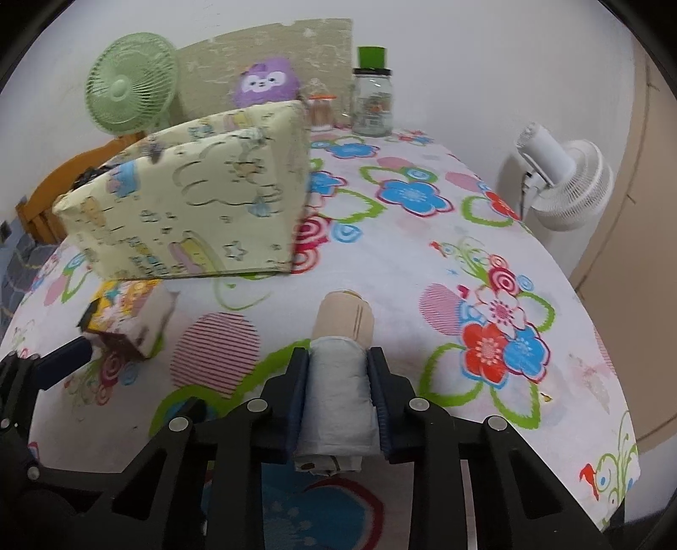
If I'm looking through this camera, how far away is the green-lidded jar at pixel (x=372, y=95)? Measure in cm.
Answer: 37.5 centimetres
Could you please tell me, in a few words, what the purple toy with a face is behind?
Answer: Behind the cream patterned box.
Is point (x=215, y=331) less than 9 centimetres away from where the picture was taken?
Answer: no
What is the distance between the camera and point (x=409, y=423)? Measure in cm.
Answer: 7.2 centimetres
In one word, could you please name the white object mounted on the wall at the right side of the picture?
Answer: Fan
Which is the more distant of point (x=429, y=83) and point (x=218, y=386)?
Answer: point (x=429, y=83)
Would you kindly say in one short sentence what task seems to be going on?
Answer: The gripper seems to be grasping a white-wrapped roll on the table.
